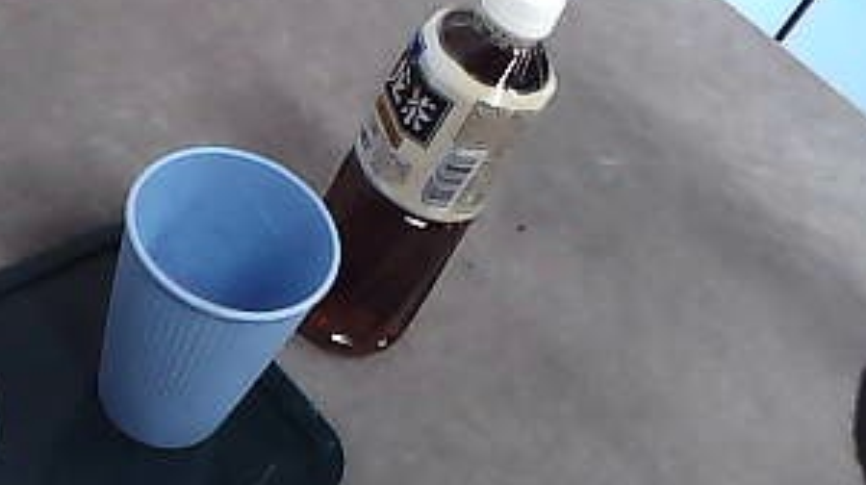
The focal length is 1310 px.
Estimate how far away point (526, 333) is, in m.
0.694
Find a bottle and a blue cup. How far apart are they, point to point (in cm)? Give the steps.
Bottle: pixel (471, 79), depth: about 53.2 cm
Blue cup: pixel (232, 241), depth: about 55.1 cm
Offset across the image: about 12.1 cm
Depth offset = 55.1 - 53.2 = 1.9 cm
Distance = sqrt(offset across the image^2 + depth offset^2) = sqrt(12.1^2 + 1.9^2) = 12.2 cm
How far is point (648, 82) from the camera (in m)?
0.923
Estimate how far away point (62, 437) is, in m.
0.538
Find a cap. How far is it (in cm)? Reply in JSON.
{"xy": [521, 1], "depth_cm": 52.4}
